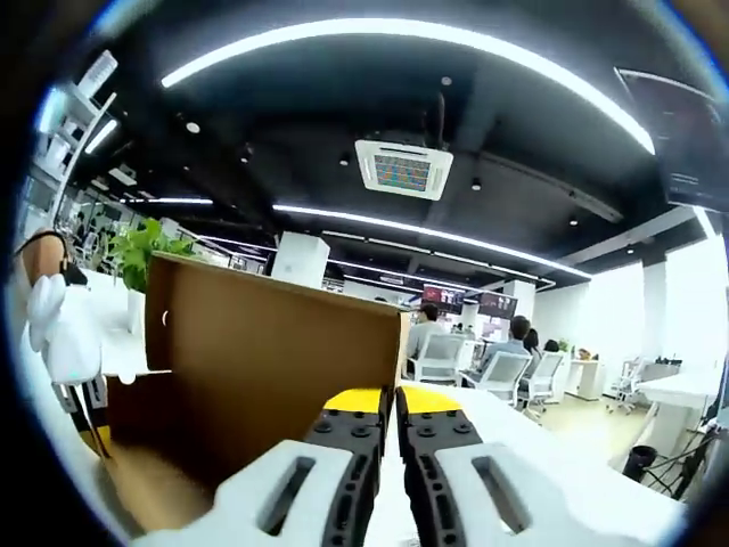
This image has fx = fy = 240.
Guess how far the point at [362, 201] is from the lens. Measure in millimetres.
From the viewpoint of this photo, the point at [362, 201] is 3612 mm away.

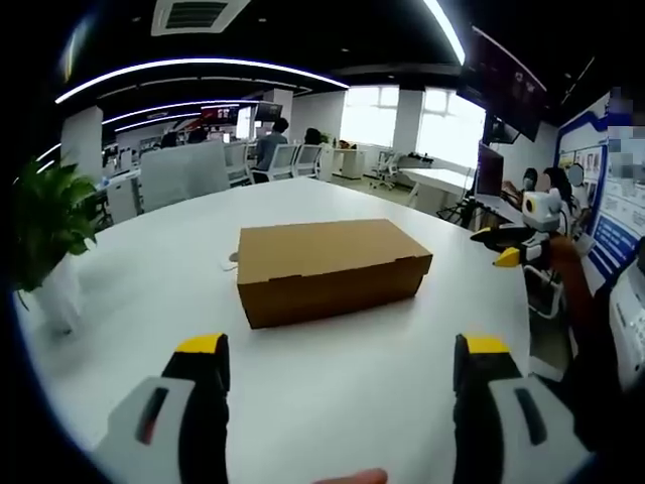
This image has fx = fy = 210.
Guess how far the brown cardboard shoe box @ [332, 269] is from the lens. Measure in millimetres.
From the viewpoint of this photo, the brown cardboard shoe box @ [332, 269] is 268 mm away.

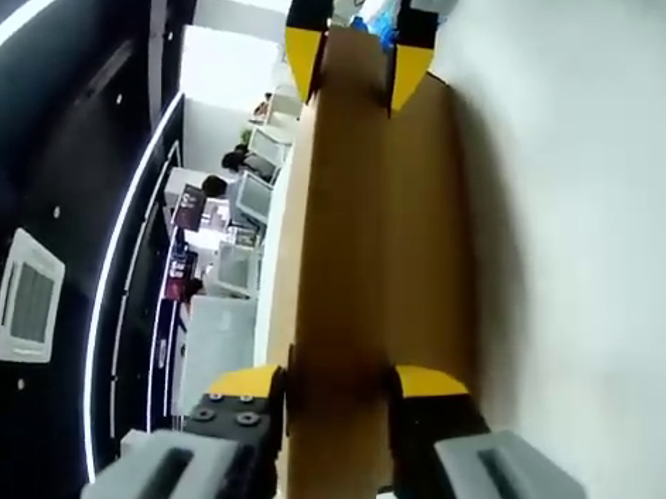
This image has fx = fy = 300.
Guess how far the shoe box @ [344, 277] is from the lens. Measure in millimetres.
From the viewpoint of this photo, the shoe box @ [344, 277] is 126 mm away.

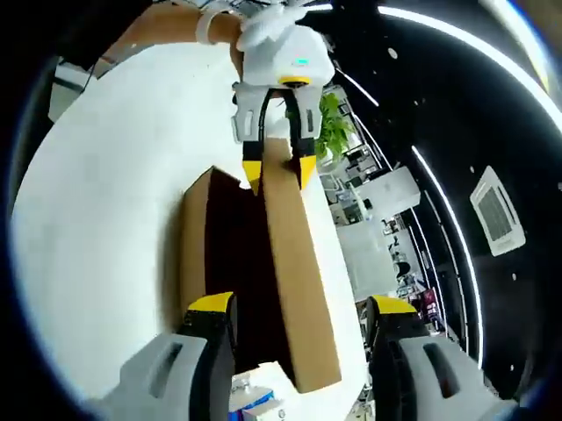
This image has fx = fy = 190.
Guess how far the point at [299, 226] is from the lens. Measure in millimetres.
From the viewpoint of this photo, the point at [299, 226] is 169 mm away.

